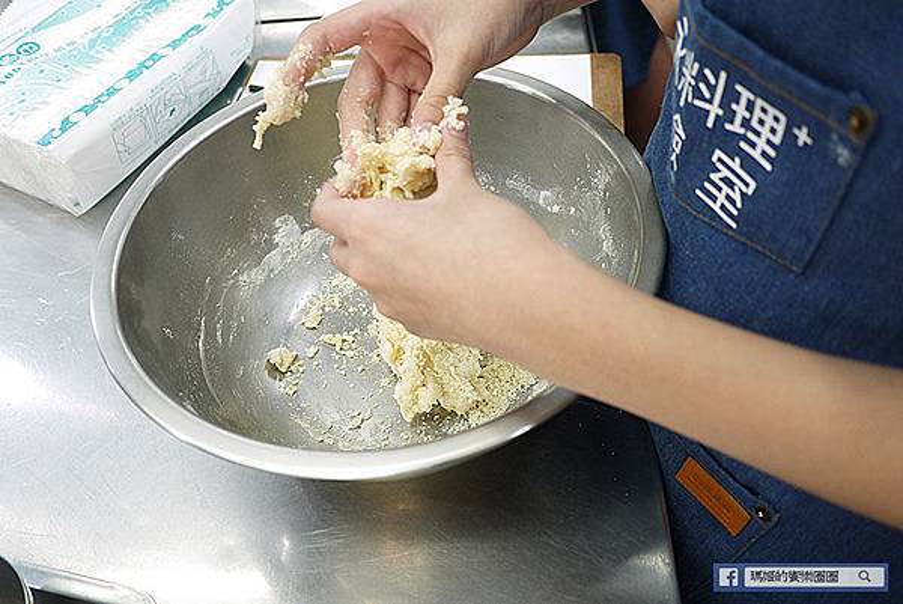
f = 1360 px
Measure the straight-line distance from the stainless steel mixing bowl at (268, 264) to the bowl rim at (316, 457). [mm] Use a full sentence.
As the crow flies, the stainless steel mixing bowl at (268, 264) to the bowl rim at (316, 457) is 264 mm.
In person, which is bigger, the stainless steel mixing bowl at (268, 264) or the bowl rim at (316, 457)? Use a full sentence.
When the stainless steel mixing bowl at (268, 264) is compared to the bowl rim at (316, 457), the one with the greater longest dimension is the stainless steel mixing bowl.
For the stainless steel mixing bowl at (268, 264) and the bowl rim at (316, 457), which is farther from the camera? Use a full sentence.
Measured from the camera, the farther of the stainless steel mixing bowl at (268, 264) and the bowl rim at (316, 457) is the stainless steel mixing bowl.
